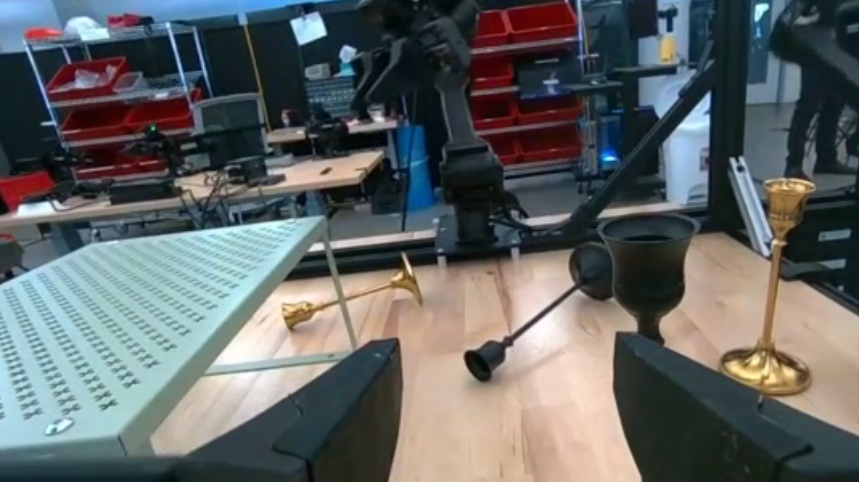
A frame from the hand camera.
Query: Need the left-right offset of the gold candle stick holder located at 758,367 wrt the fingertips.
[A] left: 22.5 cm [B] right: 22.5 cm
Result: B
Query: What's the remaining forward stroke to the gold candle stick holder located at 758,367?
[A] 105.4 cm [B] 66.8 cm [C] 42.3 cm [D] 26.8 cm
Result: D
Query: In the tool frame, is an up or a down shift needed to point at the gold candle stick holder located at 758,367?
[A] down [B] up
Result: A
